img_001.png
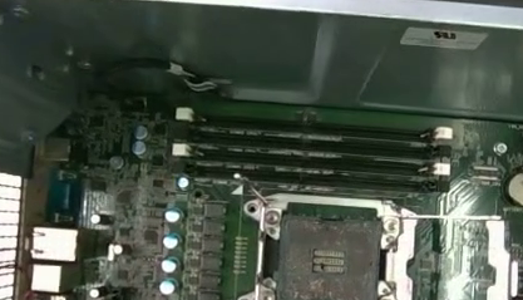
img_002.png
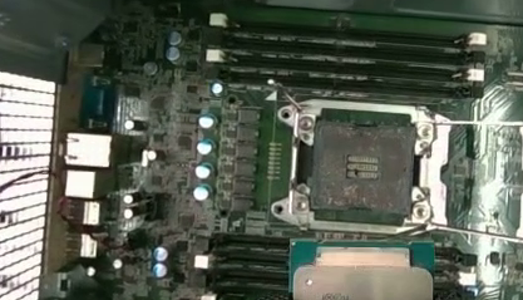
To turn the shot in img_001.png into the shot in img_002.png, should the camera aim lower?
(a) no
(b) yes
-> b
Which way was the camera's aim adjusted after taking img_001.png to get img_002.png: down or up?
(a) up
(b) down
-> b
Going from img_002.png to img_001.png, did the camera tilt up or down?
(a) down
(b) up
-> b
